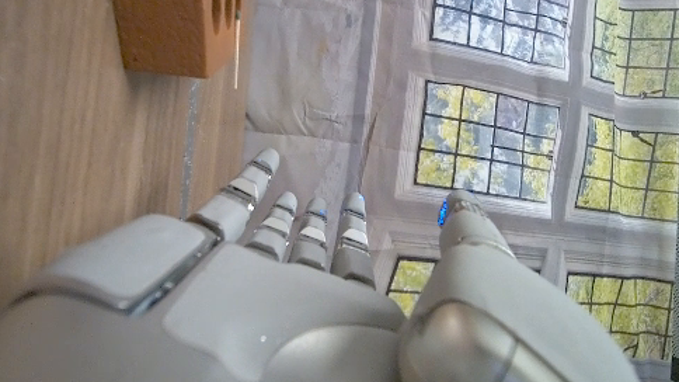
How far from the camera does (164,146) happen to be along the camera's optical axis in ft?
0.65

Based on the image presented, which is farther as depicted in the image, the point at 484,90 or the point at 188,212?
the point at 484,90

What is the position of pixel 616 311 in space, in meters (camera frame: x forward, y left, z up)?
(0.648, -0.555, -0.223)

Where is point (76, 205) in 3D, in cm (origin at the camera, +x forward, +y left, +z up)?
(12.0, 10.4, -0.5)

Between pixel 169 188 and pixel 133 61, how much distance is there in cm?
9.1

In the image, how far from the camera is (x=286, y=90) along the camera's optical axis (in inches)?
20.28

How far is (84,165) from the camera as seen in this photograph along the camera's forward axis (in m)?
0.12

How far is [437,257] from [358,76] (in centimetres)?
31.4

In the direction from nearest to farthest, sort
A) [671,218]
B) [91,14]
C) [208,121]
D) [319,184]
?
[91,14] < [208,121] < [319,184] < [671,218]

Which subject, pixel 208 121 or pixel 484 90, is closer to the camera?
pixel 208 121

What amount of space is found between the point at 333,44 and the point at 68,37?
18.01 inches

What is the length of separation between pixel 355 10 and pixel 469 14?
7.88 inches

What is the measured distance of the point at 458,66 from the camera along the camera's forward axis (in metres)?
0.55

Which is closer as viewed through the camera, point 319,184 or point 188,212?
point 188,212

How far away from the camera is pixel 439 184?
54.3 centimetres

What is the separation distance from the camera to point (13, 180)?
9.1 centimetres

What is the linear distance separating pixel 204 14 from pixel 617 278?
0.83m

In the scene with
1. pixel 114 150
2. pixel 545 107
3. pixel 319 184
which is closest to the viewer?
pixel 114 150

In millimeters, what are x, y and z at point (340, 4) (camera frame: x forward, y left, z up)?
(524, 0, 287)

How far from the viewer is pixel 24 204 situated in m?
0.10

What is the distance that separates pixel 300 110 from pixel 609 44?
2.030 ft

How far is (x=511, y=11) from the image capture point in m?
0.57

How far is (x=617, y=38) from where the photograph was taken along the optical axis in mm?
667
